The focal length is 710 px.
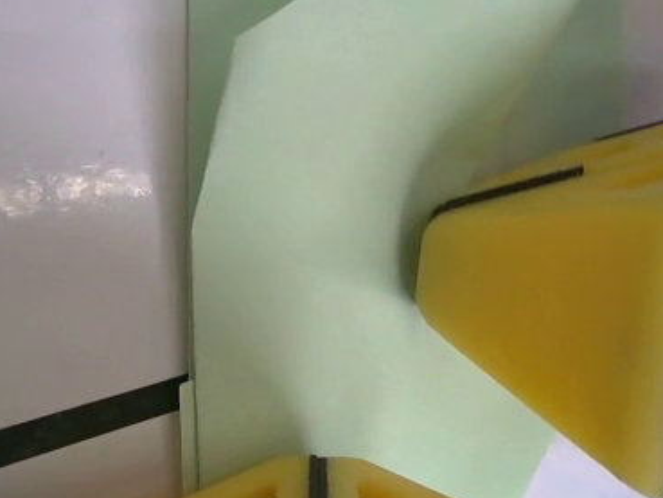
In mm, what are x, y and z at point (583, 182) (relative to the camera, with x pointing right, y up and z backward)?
(32, 9, -92)

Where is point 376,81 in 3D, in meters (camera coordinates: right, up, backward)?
(0.006, 0.022, -0.095)

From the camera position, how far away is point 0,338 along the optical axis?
7.0cm

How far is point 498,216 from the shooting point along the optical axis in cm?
9.0

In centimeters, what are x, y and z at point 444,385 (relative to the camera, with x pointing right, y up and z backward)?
(1.8, -2.2, -11.4)

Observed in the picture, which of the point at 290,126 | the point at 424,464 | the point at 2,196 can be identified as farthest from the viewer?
the point at 424,464

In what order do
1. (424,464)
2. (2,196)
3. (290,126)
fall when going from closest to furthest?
1. (2,196)
2. (290,126)
3. (424,464)

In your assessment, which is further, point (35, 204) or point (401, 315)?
point (401, 315)

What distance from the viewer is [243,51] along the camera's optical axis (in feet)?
0.278

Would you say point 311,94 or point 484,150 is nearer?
point 311,94

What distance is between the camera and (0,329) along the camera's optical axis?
0.070m

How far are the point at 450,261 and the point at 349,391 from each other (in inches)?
0.92

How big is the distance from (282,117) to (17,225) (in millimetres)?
35

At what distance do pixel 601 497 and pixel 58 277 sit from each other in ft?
0.411

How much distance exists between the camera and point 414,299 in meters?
0.107

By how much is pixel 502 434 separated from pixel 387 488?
0.049 m

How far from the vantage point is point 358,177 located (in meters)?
0.097

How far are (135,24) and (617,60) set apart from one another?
101 millimetres

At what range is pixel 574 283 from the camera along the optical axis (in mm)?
82

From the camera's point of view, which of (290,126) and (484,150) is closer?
(290,126)

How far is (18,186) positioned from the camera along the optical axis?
0.229 ft

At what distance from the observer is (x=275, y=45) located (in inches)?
3.42
